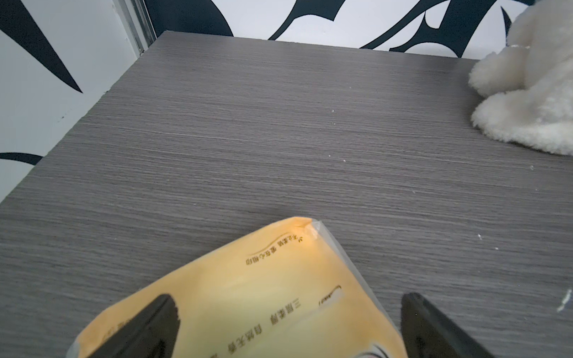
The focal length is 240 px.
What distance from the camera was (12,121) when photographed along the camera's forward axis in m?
0.249

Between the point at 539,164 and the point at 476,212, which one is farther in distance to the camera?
the point at 539,164

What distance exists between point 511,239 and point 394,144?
0.382ft

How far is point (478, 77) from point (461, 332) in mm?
331

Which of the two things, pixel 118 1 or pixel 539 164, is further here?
pixel 118 1

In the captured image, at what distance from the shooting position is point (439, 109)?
0.953 ft

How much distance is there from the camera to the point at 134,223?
0.181m

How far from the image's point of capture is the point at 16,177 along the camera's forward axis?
0.247 meters

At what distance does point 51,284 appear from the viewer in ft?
0.498

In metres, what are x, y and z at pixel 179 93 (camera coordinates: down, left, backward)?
(-0.099, 0.132, -0.291)

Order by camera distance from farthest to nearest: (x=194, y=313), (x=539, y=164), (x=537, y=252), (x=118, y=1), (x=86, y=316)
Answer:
(x=118, y=1) > (x=539, y=164) > (x=537, y=252) > (x=86, y=316) > (x=194, y=313)

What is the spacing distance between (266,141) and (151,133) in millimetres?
121

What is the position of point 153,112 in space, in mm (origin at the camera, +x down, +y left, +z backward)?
(-71, 151, -267)

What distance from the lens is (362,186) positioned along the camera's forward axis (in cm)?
21.2

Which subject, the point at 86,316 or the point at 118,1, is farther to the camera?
the point at 118,1

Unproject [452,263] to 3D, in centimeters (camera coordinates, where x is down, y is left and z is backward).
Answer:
(5.7, -12.0, -17.5)

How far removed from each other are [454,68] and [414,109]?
5.76 inches

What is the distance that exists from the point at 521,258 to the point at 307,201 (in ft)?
0.535

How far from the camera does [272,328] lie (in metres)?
0.107

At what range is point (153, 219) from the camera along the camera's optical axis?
0.603ft

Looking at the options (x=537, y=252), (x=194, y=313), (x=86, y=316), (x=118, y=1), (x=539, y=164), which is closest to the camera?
(x=194, y=313)

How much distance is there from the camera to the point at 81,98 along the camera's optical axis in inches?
12.50

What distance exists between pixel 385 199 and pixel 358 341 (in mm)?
123
